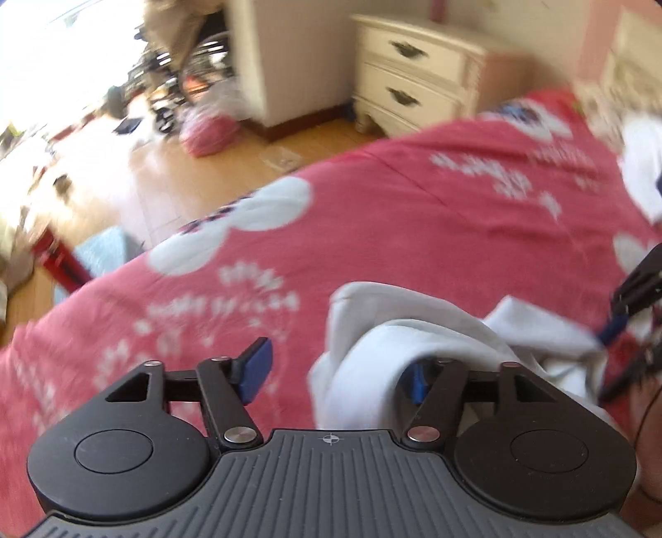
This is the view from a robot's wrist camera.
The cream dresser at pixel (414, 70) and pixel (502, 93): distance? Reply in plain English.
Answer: Roughly 30.1 cm.
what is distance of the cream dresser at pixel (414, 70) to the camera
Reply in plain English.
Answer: The cream dresser at pixel (414, 70) sits about 82.8 cm away.
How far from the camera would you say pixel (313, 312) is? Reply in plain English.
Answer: The camera is 23.2 cm from pixel (313, 312).
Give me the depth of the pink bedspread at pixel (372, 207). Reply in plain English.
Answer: 30.0 cm, roughly.
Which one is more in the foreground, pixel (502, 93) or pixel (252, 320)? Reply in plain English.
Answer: Should be pixel (252, 320).
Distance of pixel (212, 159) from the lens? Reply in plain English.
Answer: Depth: 120.8 cm.
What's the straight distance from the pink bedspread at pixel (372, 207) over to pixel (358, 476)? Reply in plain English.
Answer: About 27.3 cm.
